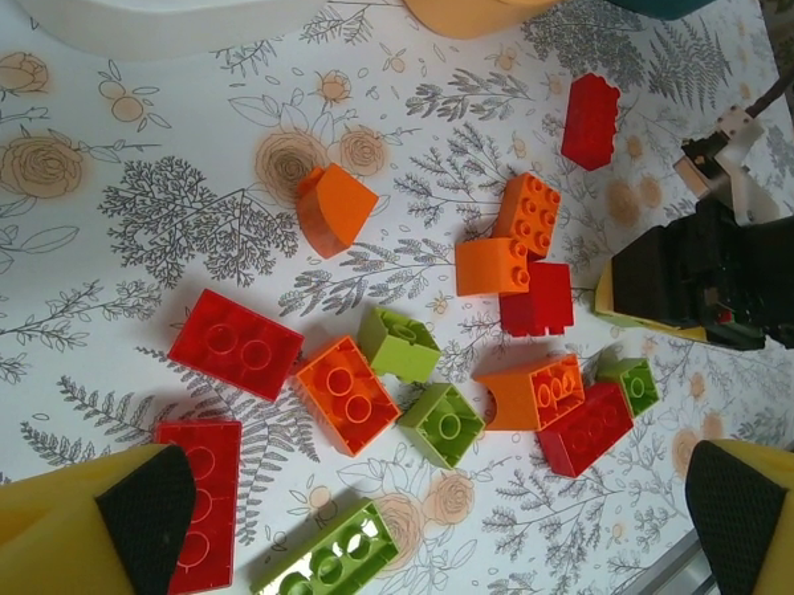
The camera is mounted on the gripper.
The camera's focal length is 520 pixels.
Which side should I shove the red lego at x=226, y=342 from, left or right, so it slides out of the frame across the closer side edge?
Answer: Right.
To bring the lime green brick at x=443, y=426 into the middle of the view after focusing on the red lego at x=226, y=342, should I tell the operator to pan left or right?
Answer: Right.
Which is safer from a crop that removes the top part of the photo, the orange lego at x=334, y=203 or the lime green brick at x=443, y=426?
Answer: The lime green brick.
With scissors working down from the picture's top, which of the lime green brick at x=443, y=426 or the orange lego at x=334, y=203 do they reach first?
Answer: The orange lego.
